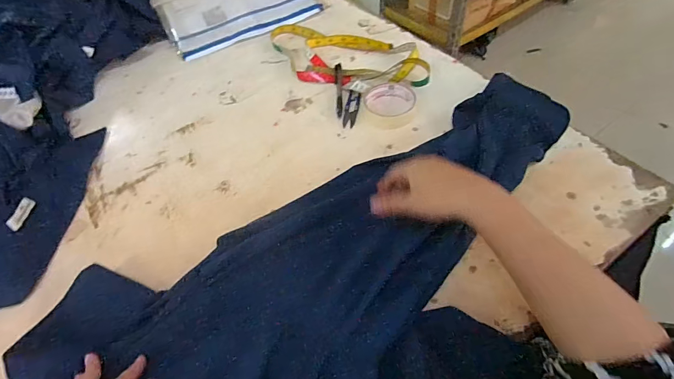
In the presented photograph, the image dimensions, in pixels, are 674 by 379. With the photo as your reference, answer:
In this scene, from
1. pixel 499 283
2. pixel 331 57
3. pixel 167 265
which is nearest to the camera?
pixel 499 283

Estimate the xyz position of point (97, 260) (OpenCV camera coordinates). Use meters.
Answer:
(-0.305, 0.091, 0.488)

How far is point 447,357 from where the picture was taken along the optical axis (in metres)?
0.381

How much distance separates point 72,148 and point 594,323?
749 mm

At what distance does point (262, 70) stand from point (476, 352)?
1.875ft

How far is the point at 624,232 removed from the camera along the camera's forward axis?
44.6cm

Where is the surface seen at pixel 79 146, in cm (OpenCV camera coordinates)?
(-43.2, -7.3, 64.5)

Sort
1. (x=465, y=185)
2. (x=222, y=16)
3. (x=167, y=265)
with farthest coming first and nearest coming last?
(x=222, y=16)
(x=167, y=265)
(x=465, y=185)

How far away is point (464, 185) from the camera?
1.266ft

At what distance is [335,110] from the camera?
62.3cm

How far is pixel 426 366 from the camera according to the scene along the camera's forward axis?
1.237 feet

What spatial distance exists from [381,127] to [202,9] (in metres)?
0.540

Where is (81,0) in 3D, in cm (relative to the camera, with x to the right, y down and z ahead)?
(-49.5, -36.6, 74.3)

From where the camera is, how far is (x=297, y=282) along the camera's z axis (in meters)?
0.426

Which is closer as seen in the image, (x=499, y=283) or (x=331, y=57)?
(x=499, y=283)

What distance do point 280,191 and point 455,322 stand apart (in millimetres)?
278

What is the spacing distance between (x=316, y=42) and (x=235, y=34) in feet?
0.588

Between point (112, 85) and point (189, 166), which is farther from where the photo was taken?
point (112, 85)

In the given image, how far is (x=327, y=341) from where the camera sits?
0.385 meters

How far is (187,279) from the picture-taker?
44.6cm

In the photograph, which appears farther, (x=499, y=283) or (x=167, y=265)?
(x=167, y=265)

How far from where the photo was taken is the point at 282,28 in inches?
30.11

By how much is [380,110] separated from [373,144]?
6.9cm
